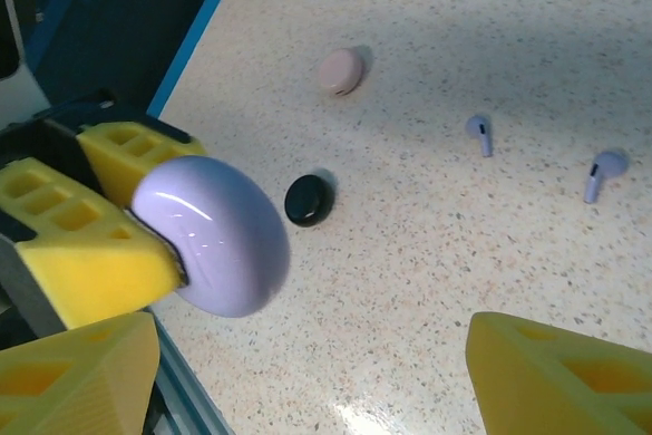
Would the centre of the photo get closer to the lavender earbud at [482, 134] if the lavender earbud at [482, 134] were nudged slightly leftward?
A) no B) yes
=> B) yes
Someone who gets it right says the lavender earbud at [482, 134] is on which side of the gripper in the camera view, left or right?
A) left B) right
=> B) right
